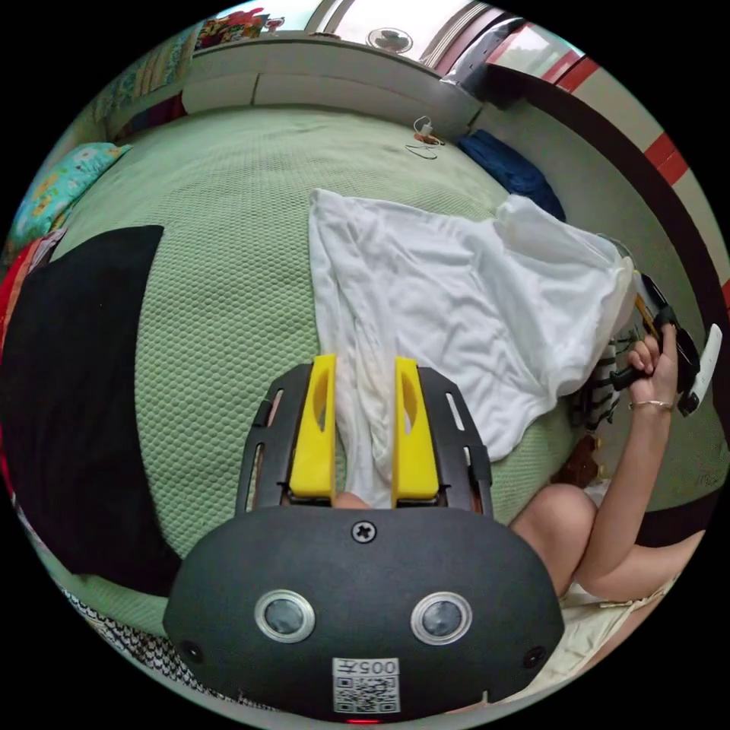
The vector from the white t-shirt at <456, 296> to the green bed at <227, 251> has a length of 34 cm.
The estimated depth of the green bed at <227, 251> from the camera is 22 cm.
Relative to the camera, the white t-shirt at <456, 296> sits at a depth of 31 cm.
